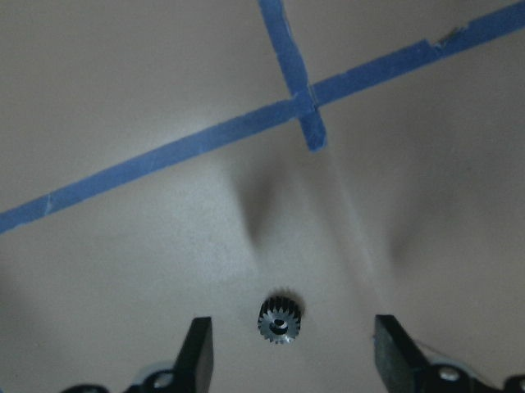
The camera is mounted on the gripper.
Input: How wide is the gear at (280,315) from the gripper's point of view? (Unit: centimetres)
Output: Close to 2.1 cm.
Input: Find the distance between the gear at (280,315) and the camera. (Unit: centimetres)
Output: Depth: 19.0 cm.
